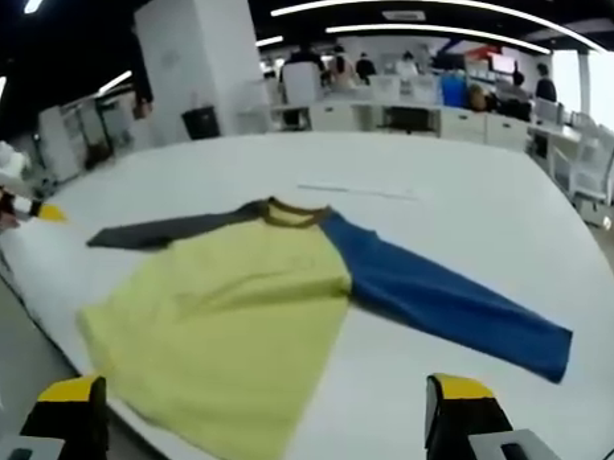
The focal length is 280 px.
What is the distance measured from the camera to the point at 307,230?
18.62 inches

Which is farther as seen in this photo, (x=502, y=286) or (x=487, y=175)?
(x=487, y=175)

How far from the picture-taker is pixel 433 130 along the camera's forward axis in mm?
2908

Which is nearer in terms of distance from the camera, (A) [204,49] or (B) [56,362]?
(B) [56,362]

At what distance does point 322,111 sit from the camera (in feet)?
7.953

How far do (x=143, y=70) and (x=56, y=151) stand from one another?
11.602ft

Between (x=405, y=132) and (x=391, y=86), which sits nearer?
(x=391, y=86)

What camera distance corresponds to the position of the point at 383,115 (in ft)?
10.367

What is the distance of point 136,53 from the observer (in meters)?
2.643

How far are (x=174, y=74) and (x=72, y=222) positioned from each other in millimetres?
2786

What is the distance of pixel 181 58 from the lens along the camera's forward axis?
254.2cm

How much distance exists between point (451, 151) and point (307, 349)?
854 millimetres

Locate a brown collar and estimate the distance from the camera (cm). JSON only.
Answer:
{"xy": [294, 213], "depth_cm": 51.8}

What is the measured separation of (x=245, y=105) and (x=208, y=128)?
0.585m

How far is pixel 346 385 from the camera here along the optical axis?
233mm

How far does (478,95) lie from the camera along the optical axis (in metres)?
1.848

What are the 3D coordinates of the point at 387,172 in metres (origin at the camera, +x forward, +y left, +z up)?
(0.692, -0.207, 0.149)

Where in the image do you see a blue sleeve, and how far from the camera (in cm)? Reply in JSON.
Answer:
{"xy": [443, 303], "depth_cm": 30.3}

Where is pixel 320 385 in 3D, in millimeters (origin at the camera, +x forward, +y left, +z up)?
(235, -17, -145)
